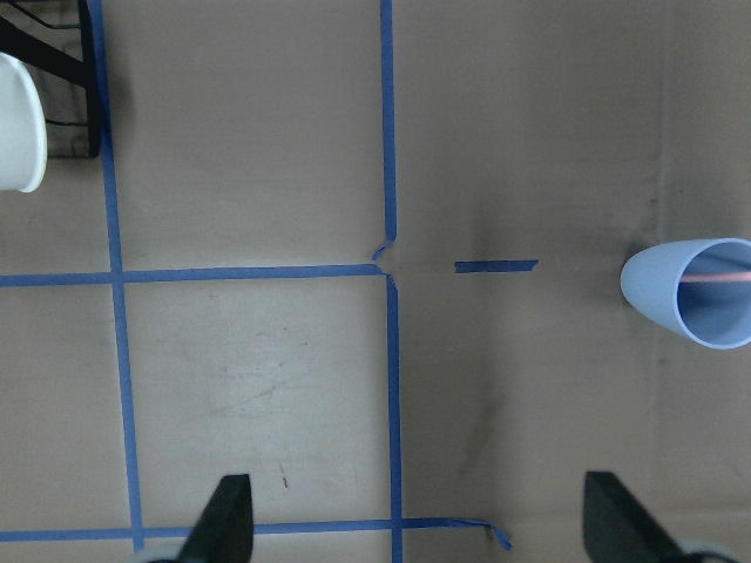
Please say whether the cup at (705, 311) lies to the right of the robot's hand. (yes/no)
Yes
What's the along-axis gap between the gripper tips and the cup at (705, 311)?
Roughly 28.4 centimetres
